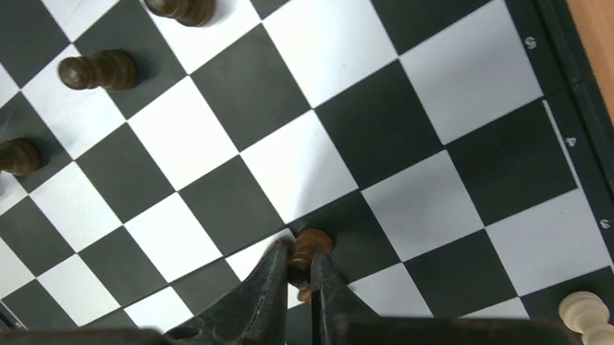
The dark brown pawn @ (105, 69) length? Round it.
0.03 m
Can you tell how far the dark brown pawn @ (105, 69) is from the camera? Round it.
0.14 m
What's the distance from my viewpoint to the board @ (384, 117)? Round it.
0.15 m
